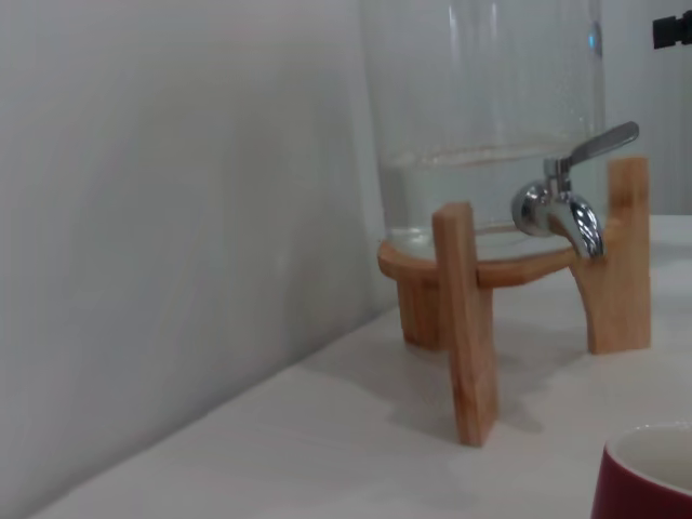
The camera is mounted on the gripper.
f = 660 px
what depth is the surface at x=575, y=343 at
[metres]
Its depth is about 0.509 metres.
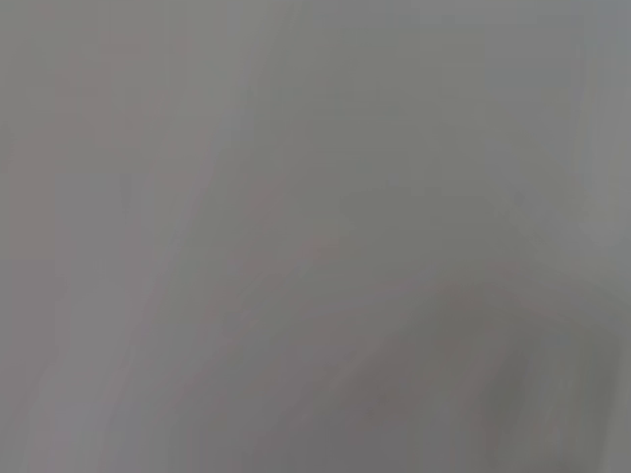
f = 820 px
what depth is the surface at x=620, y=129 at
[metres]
Its depth is about 0.608 metres.
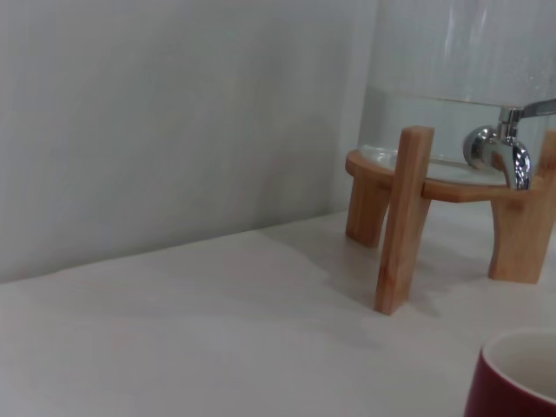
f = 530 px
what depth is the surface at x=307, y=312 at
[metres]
Its depth is about 0.396 metres.
